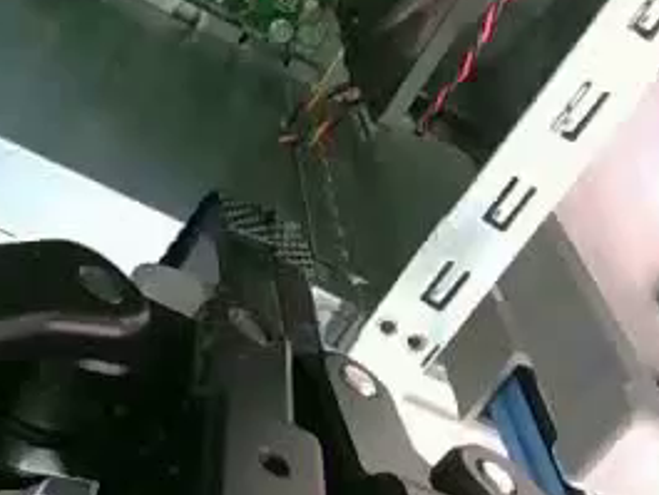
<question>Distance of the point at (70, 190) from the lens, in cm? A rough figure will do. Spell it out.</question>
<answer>twenty-one centimetres</answer>
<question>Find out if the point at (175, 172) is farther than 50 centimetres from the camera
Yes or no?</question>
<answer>no</answer>
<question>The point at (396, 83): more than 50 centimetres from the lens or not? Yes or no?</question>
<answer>no</answer>
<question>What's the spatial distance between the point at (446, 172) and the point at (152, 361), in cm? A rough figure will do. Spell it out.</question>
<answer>twelve centimetres</answer>
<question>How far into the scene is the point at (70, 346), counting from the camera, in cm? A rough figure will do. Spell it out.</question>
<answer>ten centimetres</answer>
